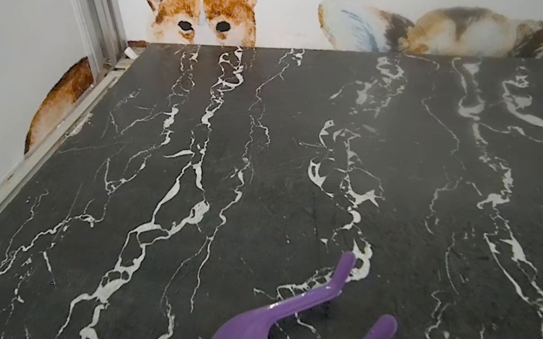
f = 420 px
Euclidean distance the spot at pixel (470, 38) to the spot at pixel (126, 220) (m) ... 0.382
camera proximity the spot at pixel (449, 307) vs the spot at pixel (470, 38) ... spot at pixel (449, 307)
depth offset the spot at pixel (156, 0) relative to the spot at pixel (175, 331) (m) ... 0.253
